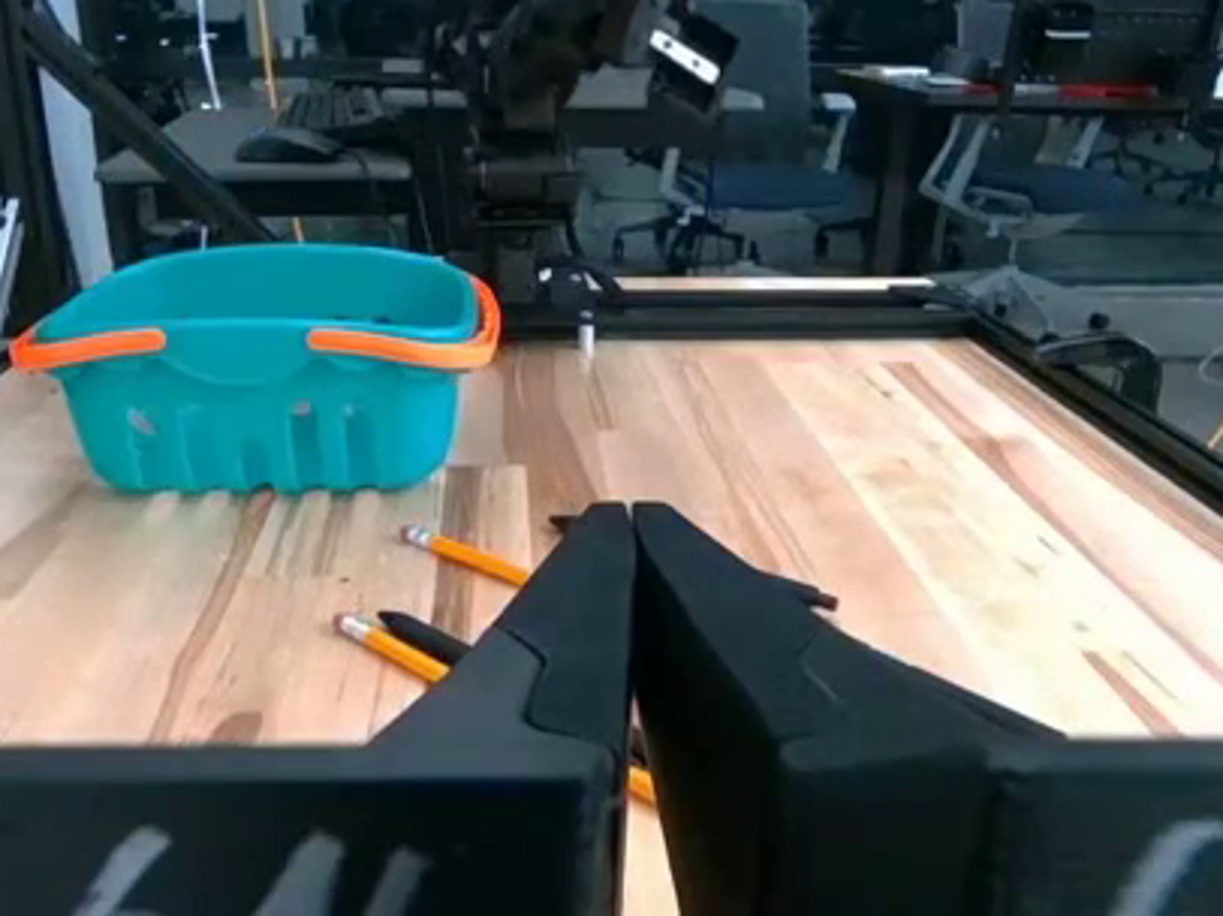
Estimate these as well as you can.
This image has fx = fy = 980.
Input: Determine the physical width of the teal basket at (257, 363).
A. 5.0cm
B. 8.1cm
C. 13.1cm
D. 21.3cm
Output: D.
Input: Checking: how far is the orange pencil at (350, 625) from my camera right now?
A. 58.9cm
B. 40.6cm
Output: B.
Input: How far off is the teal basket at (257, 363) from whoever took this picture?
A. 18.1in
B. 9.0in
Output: A.
